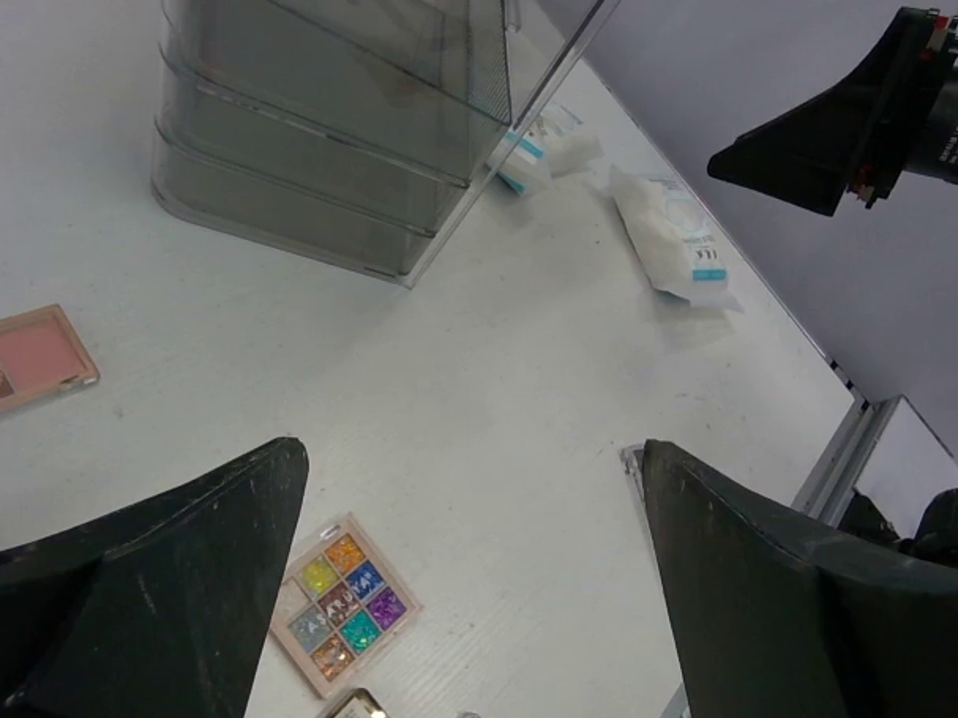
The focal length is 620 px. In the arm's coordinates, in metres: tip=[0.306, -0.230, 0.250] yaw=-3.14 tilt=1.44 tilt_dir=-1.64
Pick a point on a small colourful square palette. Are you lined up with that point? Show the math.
Small colourful square palette: at (338, 605)
Spot straight below the gripper: (278, 613)
Error right in the picture ≈ 0.031 m
Error up in the picture ≈ 0.007 m
Picture right, in the arm's axes = (cos(yaw), sin(yaw)) = (cos(-3.14), sin(-3.14)) = (-1.000, -0.002)
Picture up, in the arm's axes = (-sin(yaw), cos(yaw)) = (0.002, -1.000)
Move = error right × picture right + error up × picture up = 0.031 × (-1.000, -0.002) + 0.007 × (0.002, -1.000) = (-0.031, -0.007) m
Target = tip + move = (0.306, -0.230) + (-0.031, -0.007) = (0.275, -0.237) m
Distance to move = √((-0.031)² + (-0.007)²) = 0.032 m
Lined up (within 0.02 m)? 0.032 ≥ 0.02, so no
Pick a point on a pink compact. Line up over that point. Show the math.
Pink compact: at (40, 359)
Spot straight below the gripper: (278, 613)
Error right in the picture ≈ -0.143 m
Error up in the picture ≈ 0.109 m
Picture right, in the arm's axes = (cos(yaw), sin(yaw)) = (cos(-3.14), sin(-3.14)) = (-1.000, -0.002)
Picture up, in the arm's axes = (-sin(yaw), cos(yaw)) = (0.002, -1.000)
Move = error right × picture right + error up × picture up = -0.143 × (-1.000, -0.002) + 0.109 × (0.002, -1.000) = (0.143, -0.109) m
Target = tip + move = (0.306, -0.230) + (0.143, -0.109) = (0.449, -0.339) m
Distance to move = √(0.143² + (-0.109)²) = 0.180 m
Already lined up (within 0.02 m)? 0.180 ≥ 0.02, so no
